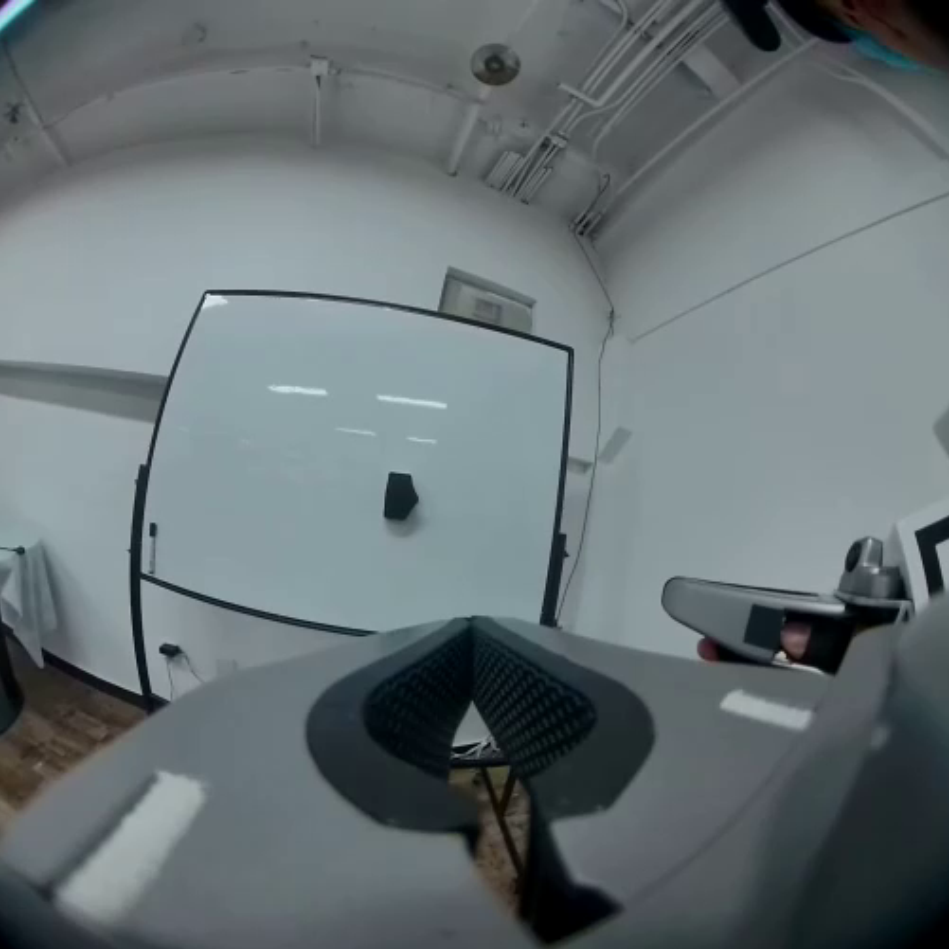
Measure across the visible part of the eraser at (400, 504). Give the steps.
True size ~ 11.7 cm
Endpoints: (398, 523), (404, 474)
Size in the image = sqrt((404 - 398)**2 + (523 - 474)**2) = 49 px
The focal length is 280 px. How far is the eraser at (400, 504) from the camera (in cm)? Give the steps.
Depth = focal length * true size / size in the image = 280 * 11.7 / 49 = 66.9 cm
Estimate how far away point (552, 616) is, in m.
0.762
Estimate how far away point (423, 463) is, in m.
0.714
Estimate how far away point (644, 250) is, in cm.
122.7
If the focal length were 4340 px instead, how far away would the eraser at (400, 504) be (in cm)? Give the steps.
Depth = focal length * true size / size in the image = 4340 * 11.7 / 49 = 1036.3 cm
